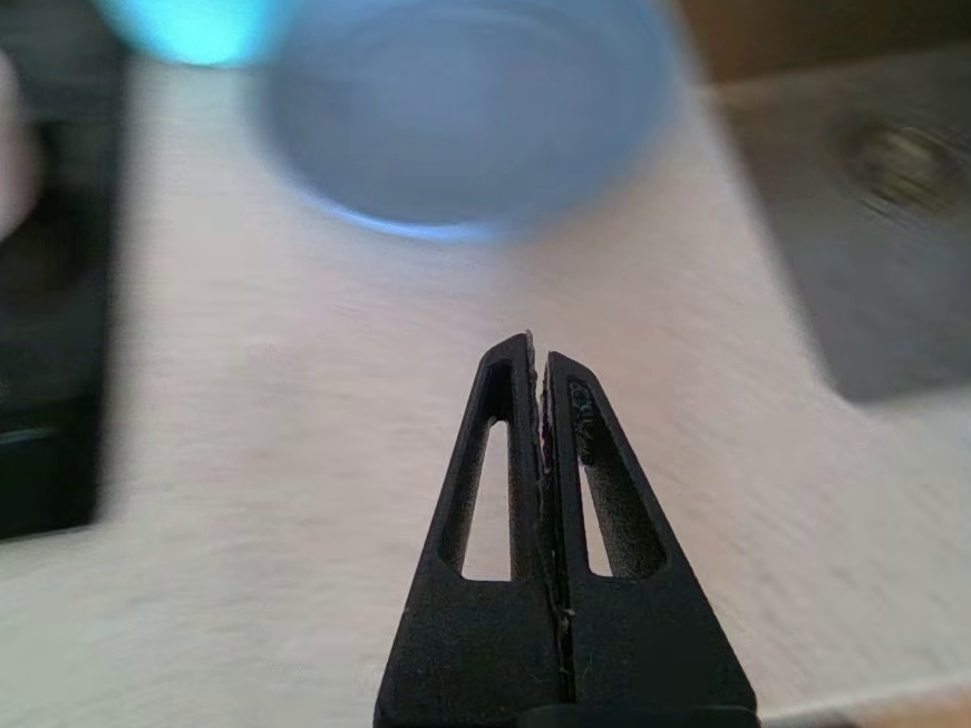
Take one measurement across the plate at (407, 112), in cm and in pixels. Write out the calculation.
True size ≈ 20.1 cm
Opposite edges: (260, 112), (670, 112)
Size in the image = 670 - 260 = 410 px
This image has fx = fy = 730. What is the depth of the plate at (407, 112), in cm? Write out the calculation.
Distance from the camera = focal length × true size / size in the image = 730 × 20.1 / 410 = 35.8 cm
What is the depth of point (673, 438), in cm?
28.4
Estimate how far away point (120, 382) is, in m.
0.314
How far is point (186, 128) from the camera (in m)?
0.386
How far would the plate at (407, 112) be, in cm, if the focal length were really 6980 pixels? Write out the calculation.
Distance from the camera = focal length × true size / size in the image = 6980 × 20.1 / 410 = 342.2 cm
